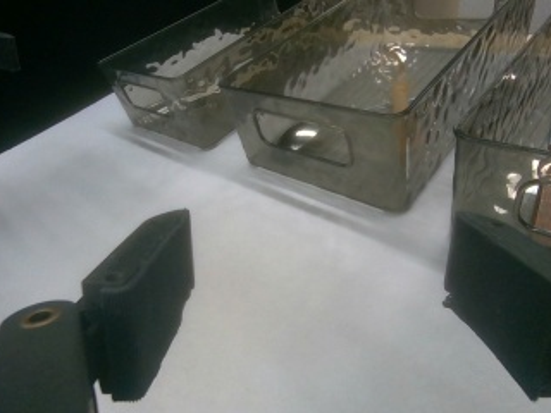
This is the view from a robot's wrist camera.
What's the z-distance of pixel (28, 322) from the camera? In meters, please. roughly 0.061 meters
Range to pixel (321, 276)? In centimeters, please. roughly 22.8 centimeters
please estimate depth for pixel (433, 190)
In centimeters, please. roughly 25.7 centimeters
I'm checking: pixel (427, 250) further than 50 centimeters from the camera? no
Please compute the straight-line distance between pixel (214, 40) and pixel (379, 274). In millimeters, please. roughly 414 millimeters
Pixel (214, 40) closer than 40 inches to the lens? yes
